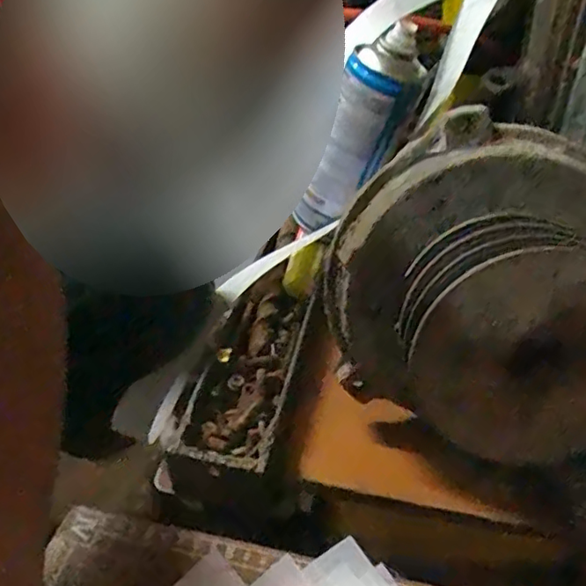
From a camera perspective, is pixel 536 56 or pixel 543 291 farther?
pixel 536 56

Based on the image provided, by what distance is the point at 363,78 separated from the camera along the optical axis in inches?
17.72

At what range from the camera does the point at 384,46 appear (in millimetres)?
453

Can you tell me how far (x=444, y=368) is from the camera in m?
0.328

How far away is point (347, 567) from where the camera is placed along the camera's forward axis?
328mm

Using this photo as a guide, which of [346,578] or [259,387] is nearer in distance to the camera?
[346,578]

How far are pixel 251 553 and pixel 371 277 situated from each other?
0.174 meters

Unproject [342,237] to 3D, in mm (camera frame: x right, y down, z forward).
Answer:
(31, -35, 370)

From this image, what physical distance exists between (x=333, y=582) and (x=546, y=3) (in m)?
0.488

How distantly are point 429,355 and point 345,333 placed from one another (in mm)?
66

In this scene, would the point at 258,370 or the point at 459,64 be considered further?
the point at 459,64

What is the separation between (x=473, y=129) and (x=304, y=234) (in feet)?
0.745

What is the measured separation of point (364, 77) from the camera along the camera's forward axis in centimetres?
44.9

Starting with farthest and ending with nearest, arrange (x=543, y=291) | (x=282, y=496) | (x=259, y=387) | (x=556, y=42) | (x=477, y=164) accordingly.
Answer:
1. (x=556, y=42)
2. (x=259, y=387)
3. (x=282, y=496)
4. (x=477, y=164)
5. (x=543, y=291)

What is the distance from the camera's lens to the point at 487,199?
0.315 meters

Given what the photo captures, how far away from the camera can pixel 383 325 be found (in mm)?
354

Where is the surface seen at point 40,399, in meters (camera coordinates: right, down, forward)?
(-0.125, 0.052, 0.290)

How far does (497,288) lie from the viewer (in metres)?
0.274

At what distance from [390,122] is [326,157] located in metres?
0.065

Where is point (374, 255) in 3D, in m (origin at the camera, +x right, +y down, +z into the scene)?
(0.046, -0.021, 0.335)

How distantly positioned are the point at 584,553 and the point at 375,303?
0.809 feet

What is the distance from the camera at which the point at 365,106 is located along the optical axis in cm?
45.6

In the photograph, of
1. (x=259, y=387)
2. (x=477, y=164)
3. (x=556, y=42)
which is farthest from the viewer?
(x=556, y=42)
